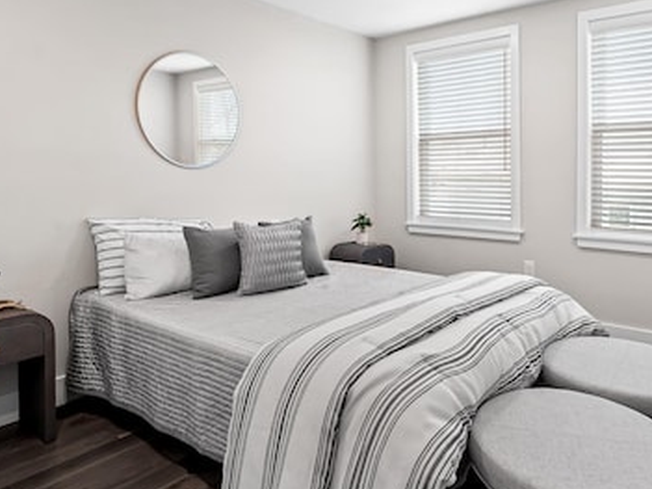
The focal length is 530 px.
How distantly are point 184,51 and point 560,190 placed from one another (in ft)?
9.10

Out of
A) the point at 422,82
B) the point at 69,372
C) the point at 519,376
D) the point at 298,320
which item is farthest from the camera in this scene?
the point at 422,82

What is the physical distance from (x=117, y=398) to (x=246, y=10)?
103 inches

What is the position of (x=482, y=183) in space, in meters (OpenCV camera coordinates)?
(1.29, -0.51, 4.26)

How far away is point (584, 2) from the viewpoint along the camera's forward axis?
3480 mm

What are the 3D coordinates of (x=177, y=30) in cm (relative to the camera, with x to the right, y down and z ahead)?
(-92, -134, 330)

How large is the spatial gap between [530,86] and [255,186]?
2192 mm

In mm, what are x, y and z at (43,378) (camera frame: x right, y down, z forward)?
(-1290, 605, 2586)

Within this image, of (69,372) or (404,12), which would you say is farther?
(404,12)

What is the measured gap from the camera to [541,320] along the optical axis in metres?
2.29

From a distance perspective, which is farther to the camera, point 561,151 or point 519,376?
point 561,151

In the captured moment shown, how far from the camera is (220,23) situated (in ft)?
11.5

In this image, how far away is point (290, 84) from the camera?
13.3 ft

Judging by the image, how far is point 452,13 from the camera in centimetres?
399

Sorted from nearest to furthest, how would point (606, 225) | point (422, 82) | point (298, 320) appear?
1. point (298, 320)
2. point (606, 225)
3. point (422, 82)

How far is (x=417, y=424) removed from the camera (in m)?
1.49

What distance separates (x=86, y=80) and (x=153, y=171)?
2.05 feet

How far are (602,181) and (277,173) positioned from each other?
2359 mm

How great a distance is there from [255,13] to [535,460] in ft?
11.1

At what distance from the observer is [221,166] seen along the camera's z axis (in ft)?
12.0

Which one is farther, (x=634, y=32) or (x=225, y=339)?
(x=634, y=32)

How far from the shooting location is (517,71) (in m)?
3.88

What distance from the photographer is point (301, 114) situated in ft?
13.7
